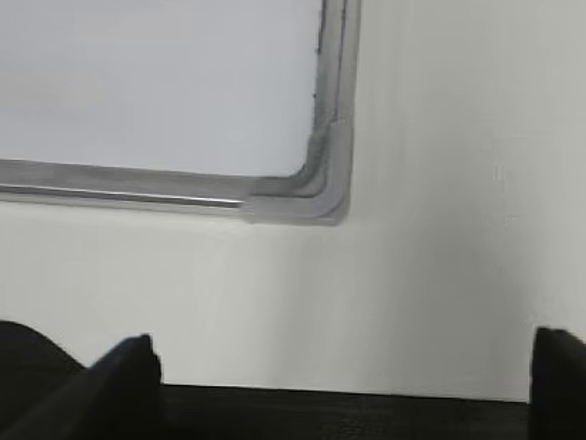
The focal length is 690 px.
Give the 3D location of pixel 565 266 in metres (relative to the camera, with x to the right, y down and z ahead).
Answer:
(0.124, 0.021, 0.309)

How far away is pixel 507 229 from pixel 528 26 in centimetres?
10.4

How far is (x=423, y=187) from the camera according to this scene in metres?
0.324

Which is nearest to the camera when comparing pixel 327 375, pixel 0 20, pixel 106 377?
pixel 106 377

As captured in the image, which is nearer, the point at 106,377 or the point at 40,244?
the point at 106,377

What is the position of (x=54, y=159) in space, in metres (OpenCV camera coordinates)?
(-0.110, -0.028, 0.336)

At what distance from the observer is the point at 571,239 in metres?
0.312

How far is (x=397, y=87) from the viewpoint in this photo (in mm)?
337

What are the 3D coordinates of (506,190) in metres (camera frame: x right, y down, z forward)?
(0.100, -0.014, 0.320)

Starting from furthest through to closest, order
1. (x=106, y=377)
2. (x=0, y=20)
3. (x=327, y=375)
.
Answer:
(x=0, y=20)
(x=327, y=375)
(x=106, y=377)

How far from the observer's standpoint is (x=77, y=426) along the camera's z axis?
0.090 m

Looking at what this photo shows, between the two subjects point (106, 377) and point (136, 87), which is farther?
point (136, 87)

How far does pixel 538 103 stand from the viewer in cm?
32.9

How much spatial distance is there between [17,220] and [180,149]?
82 mm

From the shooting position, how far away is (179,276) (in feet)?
1.058

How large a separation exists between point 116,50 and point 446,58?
160 mm

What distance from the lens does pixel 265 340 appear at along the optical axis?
0.313 metres

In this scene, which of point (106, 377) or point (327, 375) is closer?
point (106, 377)

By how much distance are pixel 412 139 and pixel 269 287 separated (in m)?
0.098

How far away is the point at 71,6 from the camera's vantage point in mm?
356

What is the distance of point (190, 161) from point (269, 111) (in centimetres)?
4.4

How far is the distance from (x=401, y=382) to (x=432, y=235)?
69 mm

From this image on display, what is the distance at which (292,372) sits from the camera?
1.011 ft
